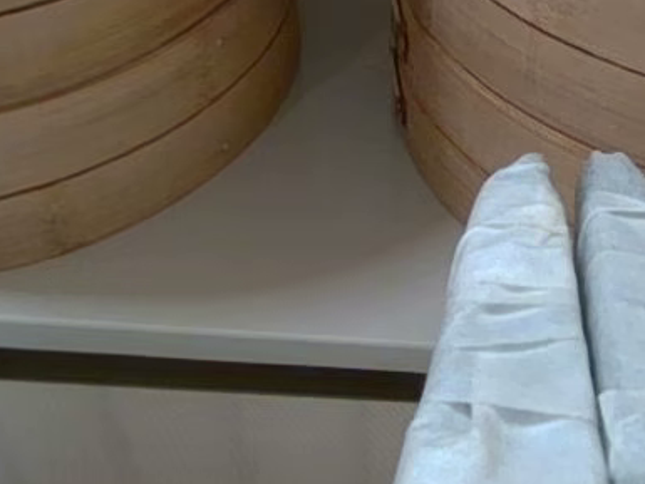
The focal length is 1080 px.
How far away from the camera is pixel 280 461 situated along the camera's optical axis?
37.6cm

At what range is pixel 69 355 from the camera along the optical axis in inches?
14.30

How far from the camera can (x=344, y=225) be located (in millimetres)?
373

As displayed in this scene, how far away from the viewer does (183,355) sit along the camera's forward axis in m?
0.35

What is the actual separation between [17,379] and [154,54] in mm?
113

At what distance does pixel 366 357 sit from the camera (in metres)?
0.34

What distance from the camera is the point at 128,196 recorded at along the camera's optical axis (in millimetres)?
373

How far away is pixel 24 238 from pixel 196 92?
0.07m

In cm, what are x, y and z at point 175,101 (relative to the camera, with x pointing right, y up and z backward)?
(-4.7, 4.6, -36.4)

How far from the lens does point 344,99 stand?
1.373 feet

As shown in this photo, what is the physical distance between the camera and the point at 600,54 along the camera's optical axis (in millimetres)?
271

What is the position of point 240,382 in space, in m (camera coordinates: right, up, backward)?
(-0.024, -0.045, -0.351)

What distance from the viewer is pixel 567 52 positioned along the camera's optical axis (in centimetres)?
28.0

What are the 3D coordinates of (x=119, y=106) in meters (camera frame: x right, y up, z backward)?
(-0.062, 0.043, -0.350)
